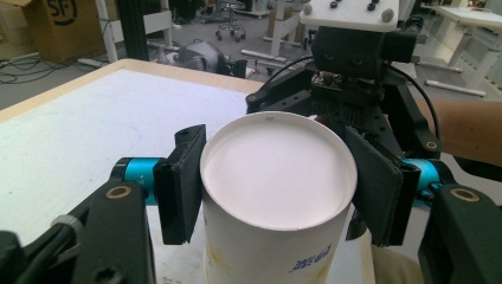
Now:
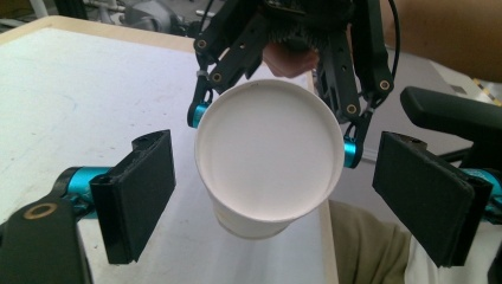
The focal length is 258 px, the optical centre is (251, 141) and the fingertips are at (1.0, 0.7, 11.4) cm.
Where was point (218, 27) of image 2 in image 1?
[267, 90]
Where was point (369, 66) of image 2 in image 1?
[412, 131]
